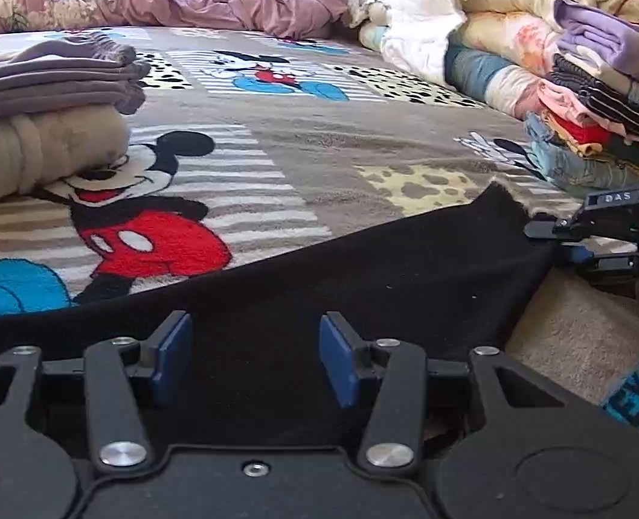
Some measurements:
does the camera sit more than 30 cm from the cartoon-mouse blanket @ (x=267, y=168)
Write 1 for yes and 0 for no. 1
What's the depth to the black garment @ (x=346, y=289) (centimetres)? 25.6 cm
How far does the spot at (x=240, y=149) lie from the point of view of this shot (centimetres)? 42.1 cm
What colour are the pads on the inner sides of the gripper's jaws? The pads are blue.
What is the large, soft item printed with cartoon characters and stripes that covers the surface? It is a cartoon-print blanket.
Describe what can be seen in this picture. A black gripper faces a dark piece of fabric spread on a cartoon-mouse blanket, with another gripper at the right and stacks of folded cloth around the edges.
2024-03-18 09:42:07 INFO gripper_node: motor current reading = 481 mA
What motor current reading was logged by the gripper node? The logged motor current was 481 mA.
